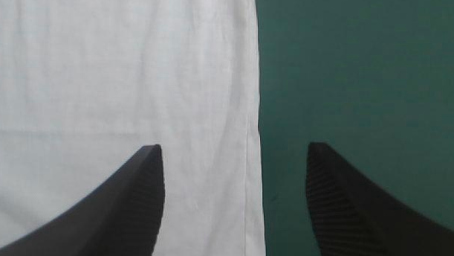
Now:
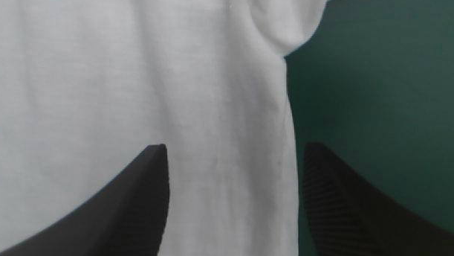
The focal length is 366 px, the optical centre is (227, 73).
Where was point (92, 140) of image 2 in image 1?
[153, 6]
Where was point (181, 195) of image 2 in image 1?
[200, 31]
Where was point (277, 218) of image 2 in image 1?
[249, 39]
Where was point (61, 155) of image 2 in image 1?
[135, 15]
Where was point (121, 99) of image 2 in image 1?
out of view
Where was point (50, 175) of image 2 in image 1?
[128, 26]
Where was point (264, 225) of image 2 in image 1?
[243, 43]
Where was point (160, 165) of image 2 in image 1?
on the gripper
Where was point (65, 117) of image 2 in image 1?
out of view
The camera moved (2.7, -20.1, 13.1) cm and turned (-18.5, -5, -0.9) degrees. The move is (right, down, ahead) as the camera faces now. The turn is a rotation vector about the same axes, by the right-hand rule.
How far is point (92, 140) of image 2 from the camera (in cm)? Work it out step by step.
Same point in image 1: (153, 6)
Lens distortion: small
Corrected for the turn = (153, 6) rotated by (18.5, 5, 0.9) degrees = (181, -128)
Disparity in y = -128 - 140 = -268 px
Pixels from centre = -128 - 73 = -201 px
Depth = (focal length * move down - pixels from centre * move ahead) / disparity = (366 * (-20.1) - (-201) * 13.1) / (-268) = (-7356.6 - (-2633.1)) / (-268) = -4723.5 / (-268) = 17.6 cm
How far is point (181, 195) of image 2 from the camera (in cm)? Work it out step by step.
Same point in image 1: (200, 31)
Lens distortion: small
Corrected for the turn = (200, 31) rotated by (18.5, 5, 0.9) degrees = (233, -98)
Disparity in y = -98 - 195 = -293 px
Pixels from centre = -98 - 73 = -171 px
Depth = (focal length * move down - pixels from centre * move ahead) / disparity = (366 * (-20.1) - (-171) * 13.1) / (-293) = (-7356.6 - (-2240.1)) / (-293) = -5116.5 / (-293) = 17.5 cm
